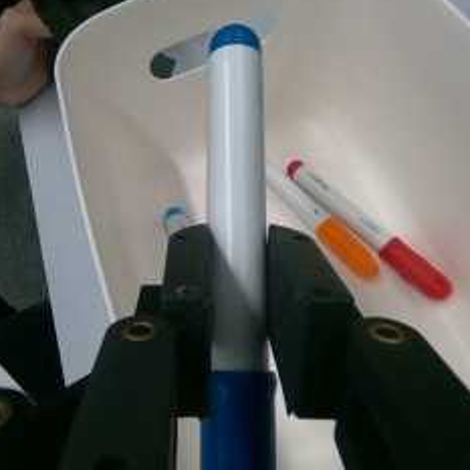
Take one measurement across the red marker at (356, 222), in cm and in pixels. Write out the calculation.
Physical size: about 13.2 cm
Opposite edges: (288, 168), (446, 294)
Size in pixels = sqrt((446 - 288)^2 + (294 - 168)^2) = 202 px
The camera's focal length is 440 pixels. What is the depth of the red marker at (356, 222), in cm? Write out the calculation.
Distance = focal length * physical size / size in pixels = 440 * 13.2 / 202 = 28.8 cm
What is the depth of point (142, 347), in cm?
6.5
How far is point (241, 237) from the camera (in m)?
0.104
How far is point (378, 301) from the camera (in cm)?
28.4
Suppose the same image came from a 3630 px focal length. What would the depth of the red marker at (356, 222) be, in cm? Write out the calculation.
Distance = focal length * physical size / size in pixels = 3630 * 13.2 / 202 = 237.2 cm
